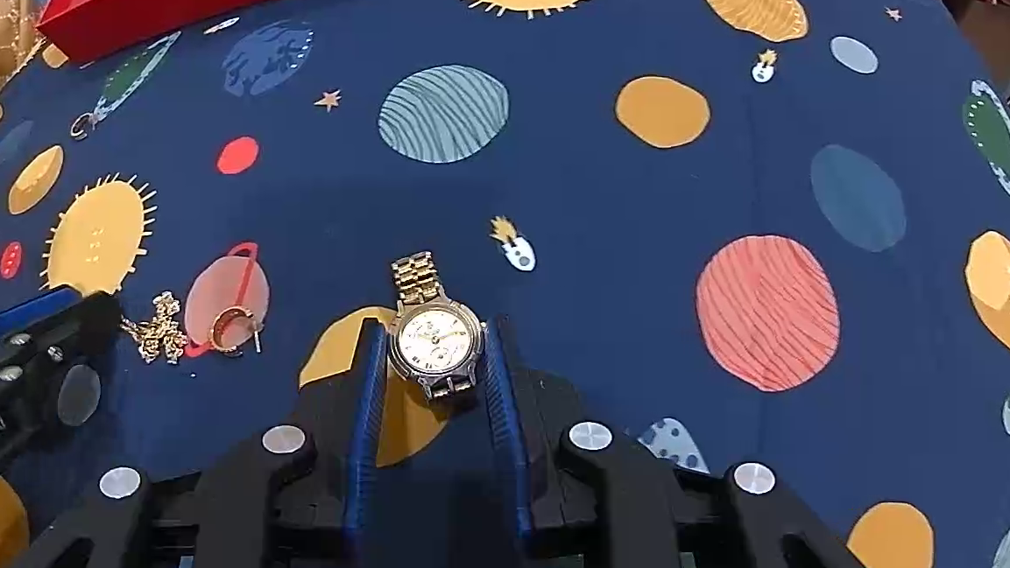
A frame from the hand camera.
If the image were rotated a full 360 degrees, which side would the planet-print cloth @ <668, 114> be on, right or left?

right

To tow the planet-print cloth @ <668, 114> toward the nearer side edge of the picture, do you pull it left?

no

